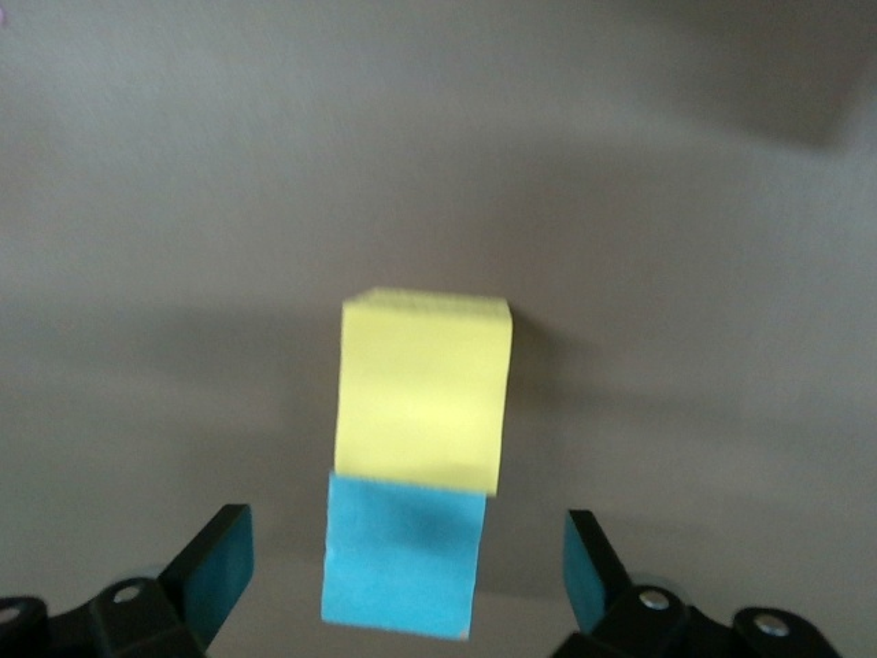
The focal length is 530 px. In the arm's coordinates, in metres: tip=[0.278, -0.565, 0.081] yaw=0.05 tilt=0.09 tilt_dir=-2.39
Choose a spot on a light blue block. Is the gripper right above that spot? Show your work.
Light blue block: pixel (400, 555)
Going straight down, the gripper lands at: (417, 506)
Offset right in the picture ≈ -0.006 m
Offset up in the picture ≈ -0.018 m
Picture right, in the arm's axes = (cos(yaw), sin(yaw)) = (cos(0.05), sin(0.05)) = (0.999, 0.050)
Picture up, in the arm's axes = (-sin(yaw), cos(yaw)) = (-0.050, 0.999)
Move = offset right × picture right + offset up × picture up = -0.006 × (0.999, 0.050) + (-0.018) × (-0.050, 0.999) = (-0.005, -0.018) m
Goal = tip + move = (0.278, -0.565) + (-0.005, -0.018) = (0.273, -0.583) m
Distance to move = √((-0.005)² + (-0.018)²) = 0.019 m
Lined up (within 0.02 m)? 0.019 < 0.02, so yes
